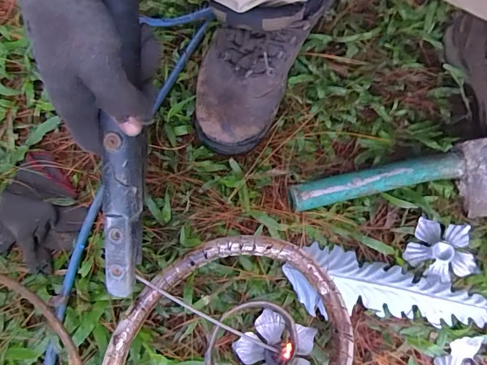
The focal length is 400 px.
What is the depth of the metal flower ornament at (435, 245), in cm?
47.7
